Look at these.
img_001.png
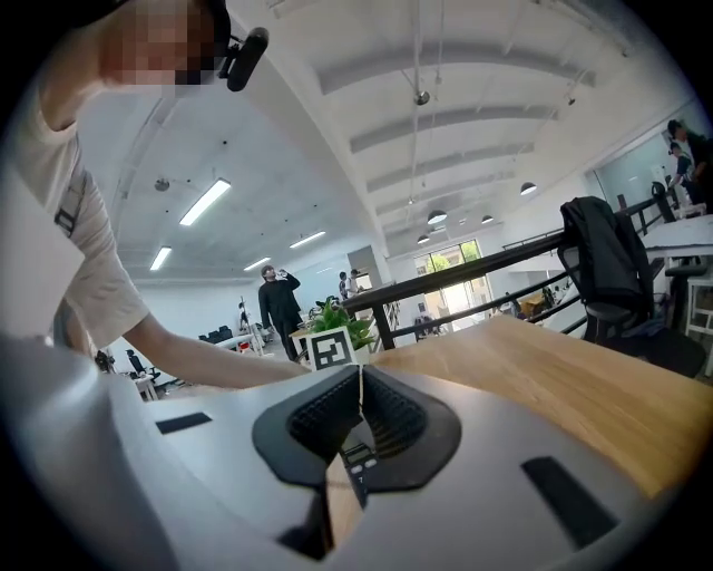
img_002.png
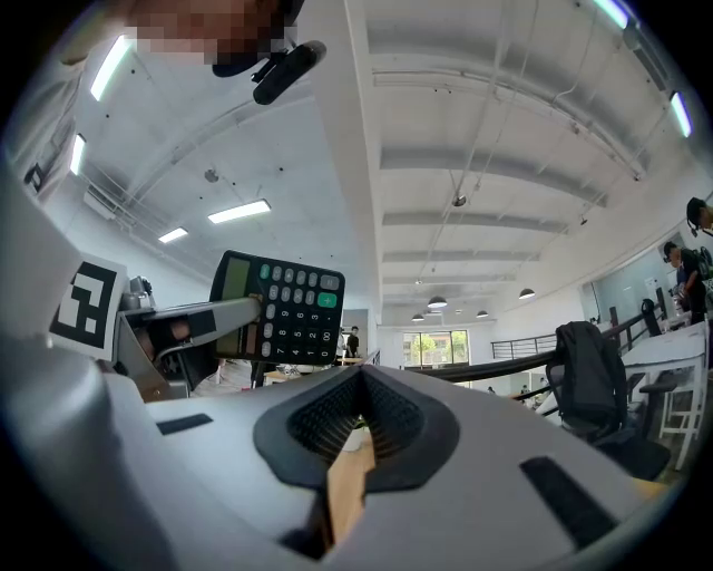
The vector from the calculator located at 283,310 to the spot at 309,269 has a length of 0.06 meters.
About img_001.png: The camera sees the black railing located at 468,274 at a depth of 0.72 meters.
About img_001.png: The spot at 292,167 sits 2.88 meters from the camera.
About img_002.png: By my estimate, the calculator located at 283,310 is 0.18 meters from the camera.
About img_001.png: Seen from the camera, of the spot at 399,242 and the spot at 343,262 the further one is the spot at 399,242.
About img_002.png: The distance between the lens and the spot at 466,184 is 2.44 meters.
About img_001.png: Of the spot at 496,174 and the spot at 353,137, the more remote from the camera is the spot at 496,174.
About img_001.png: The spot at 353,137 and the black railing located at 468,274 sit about 3.39 meters from each other.
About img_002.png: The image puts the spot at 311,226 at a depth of 3.87 meters.
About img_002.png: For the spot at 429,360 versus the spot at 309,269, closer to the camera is the spot at 309,269.
